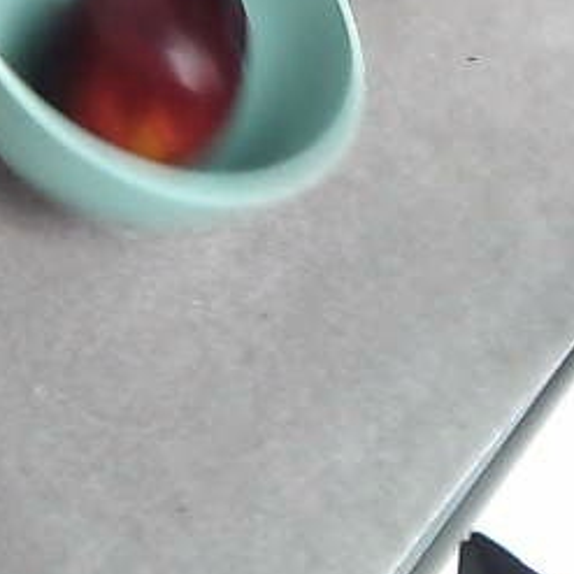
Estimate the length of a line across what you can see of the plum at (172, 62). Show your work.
Real size ≈ 5.2 cm
Opposite edges: (75, 11), (235, 96)
Size in pixels = √((235 − 75)² + (96 − 11)²) = 181 px
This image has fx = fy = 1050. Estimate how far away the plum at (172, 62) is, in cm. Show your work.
Distance = focal length × real size / size in pixels = 1050 × 5.2 / 181 = 30.2 cm
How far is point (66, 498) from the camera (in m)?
0.30
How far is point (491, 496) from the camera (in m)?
0.35
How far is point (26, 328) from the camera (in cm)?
31.2
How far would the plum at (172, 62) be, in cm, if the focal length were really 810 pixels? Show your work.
Distance = focal length × real size / size in pixels = 810 × 5.2 / 181 = 23.3 cm
